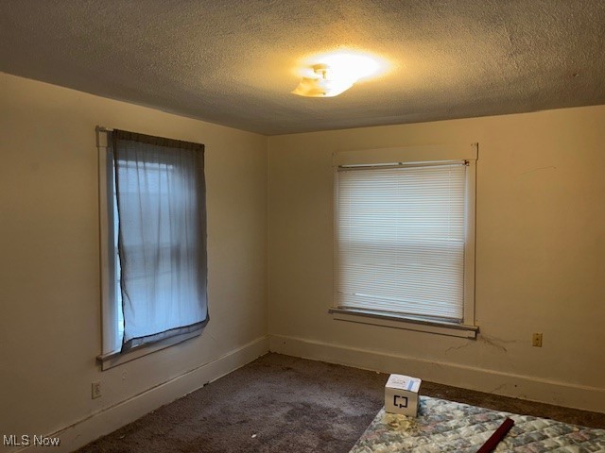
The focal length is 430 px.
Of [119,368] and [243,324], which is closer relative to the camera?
[119,368]

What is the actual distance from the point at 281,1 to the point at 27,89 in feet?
5.50

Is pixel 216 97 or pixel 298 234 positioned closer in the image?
pixel 216 97

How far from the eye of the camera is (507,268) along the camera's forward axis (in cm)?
329

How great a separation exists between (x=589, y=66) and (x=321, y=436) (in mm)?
2584

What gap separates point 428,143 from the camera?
351 cm

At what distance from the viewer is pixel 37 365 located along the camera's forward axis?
2398 mm

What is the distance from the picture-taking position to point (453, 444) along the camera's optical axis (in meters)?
1.91

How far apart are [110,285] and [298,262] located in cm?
185

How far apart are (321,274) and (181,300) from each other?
139 centimetres

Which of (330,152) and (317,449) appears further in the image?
(330,152)

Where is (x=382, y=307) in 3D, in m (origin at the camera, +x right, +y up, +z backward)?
(0.71, -0.72, -3.77)

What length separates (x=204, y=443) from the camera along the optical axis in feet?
8.72

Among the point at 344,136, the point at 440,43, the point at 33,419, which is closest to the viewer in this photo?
the point at 440,43

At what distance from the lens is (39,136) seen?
239cm

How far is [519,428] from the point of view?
2.01 m

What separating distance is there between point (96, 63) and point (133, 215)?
1.04 meters

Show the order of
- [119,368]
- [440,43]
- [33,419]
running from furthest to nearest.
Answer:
1. [119,368]
2. [33,419]
3. [440,43]

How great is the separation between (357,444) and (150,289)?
1.75 meters

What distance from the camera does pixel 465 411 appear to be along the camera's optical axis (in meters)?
2.19

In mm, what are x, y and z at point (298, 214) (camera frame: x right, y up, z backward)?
(-41, 115, -4133)

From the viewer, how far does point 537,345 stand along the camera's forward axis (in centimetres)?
321

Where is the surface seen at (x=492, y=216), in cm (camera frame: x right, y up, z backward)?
(148, 8, -331)
